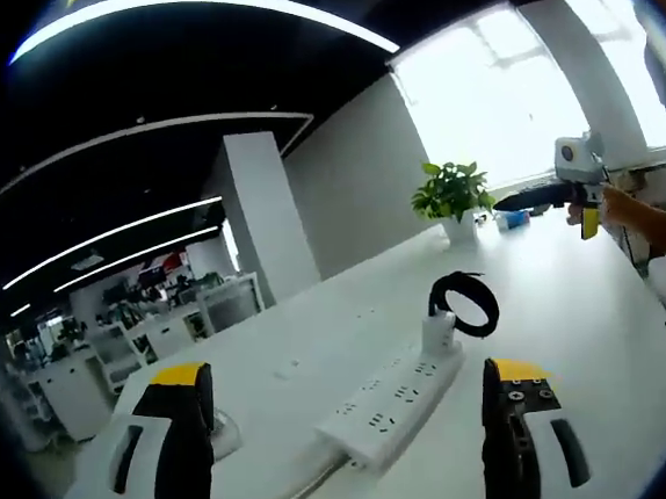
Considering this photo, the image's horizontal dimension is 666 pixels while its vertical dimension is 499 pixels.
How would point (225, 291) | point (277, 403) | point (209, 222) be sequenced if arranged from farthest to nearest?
1. point (209, 222)
2. point (225, 291)
3. point (277, 403)

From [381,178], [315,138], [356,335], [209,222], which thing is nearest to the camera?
[356,335]

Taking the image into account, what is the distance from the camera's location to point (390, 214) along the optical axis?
274.9 cm

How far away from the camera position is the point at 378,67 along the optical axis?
221.3 cm

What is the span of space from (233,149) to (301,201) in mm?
1396

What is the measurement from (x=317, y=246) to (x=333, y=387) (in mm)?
3504

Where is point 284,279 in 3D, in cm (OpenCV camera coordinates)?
(-58.7, 35.9, 293.5)

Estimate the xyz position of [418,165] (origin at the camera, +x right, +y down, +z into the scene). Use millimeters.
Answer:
(879, -875, 2332)

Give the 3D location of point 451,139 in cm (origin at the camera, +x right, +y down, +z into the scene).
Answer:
(115.4, -107.9, 202.6)

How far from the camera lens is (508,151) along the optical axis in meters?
1.664

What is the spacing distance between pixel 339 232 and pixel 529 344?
125.36 inches

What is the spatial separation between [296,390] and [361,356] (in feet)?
0.409

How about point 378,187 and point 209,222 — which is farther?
point 209,222

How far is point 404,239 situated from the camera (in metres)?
2.717

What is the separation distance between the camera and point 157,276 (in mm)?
4013

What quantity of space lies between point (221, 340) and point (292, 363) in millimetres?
444

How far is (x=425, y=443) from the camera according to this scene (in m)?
0.167

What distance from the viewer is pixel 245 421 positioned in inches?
11.18

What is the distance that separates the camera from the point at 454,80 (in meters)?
1.759

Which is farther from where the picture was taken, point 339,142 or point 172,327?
point 339,142

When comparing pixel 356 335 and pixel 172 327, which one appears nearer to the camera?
pixel 356 335

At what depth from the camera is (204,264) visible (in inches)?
177.59

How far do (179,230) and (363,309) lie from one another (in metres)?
5.222
